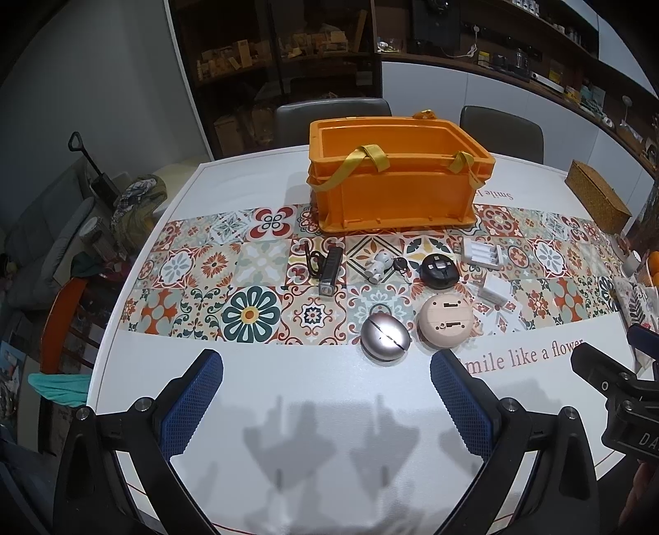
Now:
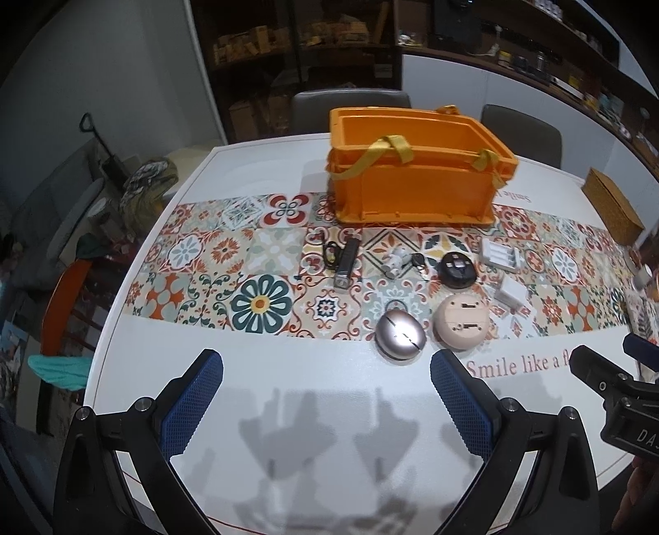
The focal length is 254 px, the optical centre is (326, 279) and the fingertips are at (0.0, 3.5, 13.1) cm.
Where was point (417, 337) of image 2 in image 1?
[401, 338]
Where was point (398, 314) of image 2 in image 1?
[383, 317]
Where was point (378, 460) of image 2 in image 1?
[384, 467]
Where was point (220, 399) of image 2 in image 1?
[218, 412]
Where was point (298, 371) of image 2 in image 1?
[291, 377]
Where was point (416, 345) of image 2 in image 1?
[400, 346]
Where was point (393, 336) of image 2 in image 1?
[377, 338]
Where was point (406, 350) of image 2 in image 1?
[391, 351]
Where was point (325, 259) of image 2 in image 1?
[309, 268]
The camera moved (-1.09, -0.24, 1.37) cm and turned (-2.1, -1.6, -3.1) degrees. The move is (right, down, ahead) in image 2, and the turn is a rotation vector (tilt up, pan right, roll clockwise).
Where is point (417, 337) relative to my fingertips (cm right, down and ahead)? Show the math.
Match in image 1: (401, 338)
Lens distortion: too large to triangulate
Depth by eye: about 27.0 cm
Right of the camera: about 10.3 cm
Down from the camera: about 6.5 cm
Offset = (right, down, depth) - fingertips = (10.3, 6.5, 27.0) - (0.0, 3.5, 13.1) = (10.3, 3.0, 13.9) cm
Between the fingers? no
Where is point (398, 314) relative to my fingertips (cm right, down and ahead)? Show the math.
Match in image 1: (383, 317)
Lens distortion: too large to triangulate
Depth by eye: about 28.9 cm
Right of the camera: about 8.5 cm
Down from the camera: about 4.0 cm
Offset = (right, down, depth) - fingertips = (8.5, 4.0, 28.9) - (0.0, 3.5, 13.1) = (8.5, 0.5, 15.8) cm
Between the fingers? no
